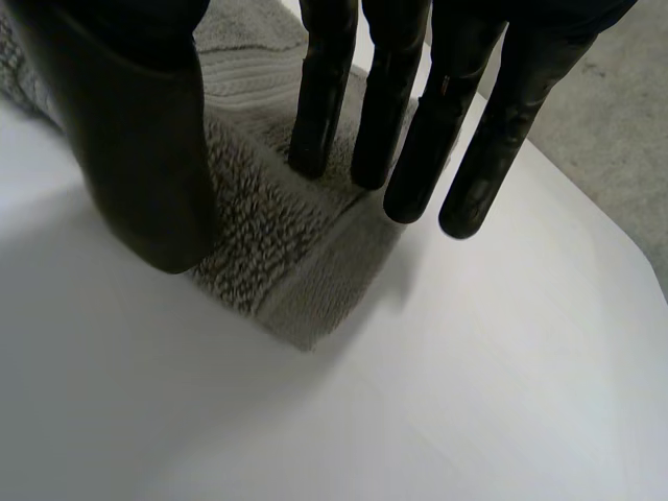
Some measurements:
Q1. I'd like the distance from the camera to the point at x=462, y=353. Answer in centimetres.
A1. 17.1 cm

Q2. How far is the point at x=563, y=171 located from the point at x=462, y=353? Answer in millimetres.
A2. 496 mm

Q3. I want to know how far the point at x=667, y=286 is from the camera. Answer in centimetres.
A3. 56.2 cm

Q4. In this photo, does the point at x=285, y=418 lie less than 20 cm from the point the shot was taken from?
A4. yes

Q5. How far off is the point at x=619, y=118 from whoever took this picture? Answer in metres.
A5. 0.512 m

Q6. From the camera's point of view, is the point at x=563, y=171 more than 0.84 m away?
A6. no

